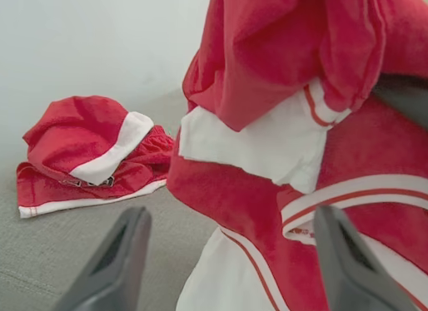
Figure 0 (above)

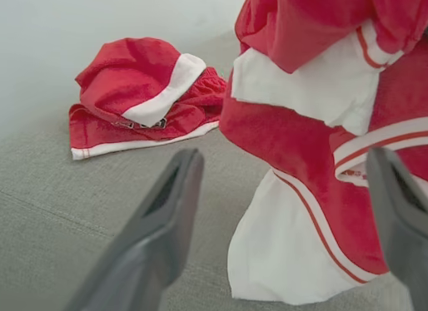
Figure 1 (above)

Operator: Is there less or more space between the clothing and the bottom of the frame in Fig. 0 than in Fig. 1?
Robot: Less.
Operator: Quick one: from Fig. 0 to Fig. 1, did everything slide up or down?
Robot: Up.
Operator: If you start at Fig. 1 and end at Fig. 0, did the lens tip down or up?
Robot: Up.
